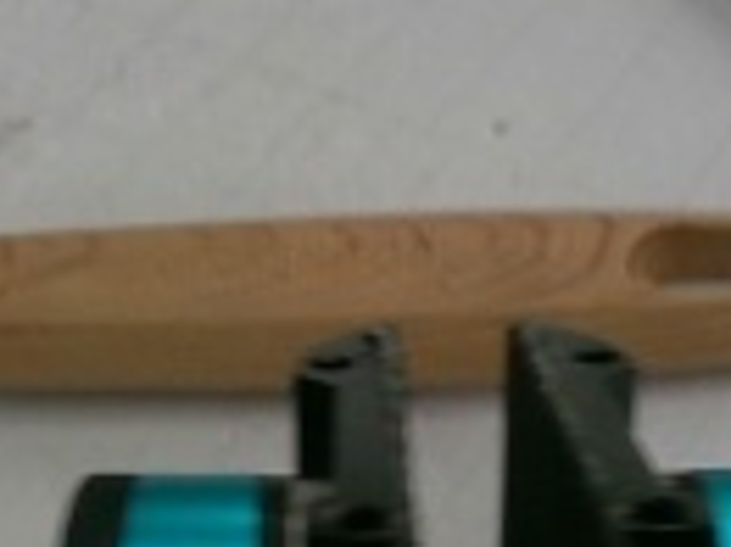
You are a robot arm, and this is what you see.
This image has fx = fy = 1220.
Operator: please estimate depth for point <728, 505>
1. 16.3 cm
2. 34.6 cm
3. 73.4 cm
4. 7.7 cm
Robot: 4.
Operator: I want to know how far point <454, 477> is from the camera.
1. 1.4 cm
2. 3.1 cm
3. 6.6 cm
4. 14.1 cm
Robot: 4.
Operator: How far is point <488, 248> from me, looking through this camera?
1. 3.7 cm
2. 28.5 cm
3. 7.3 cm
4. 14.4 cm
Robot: 4.
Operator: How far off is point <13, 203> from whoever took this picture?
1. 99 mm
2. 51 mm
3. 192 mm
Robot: 3.
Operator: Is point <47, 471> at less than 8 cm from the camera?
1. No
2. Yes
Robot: 1.
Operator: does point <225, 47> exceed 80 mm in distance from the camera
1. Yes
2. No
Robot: 1.
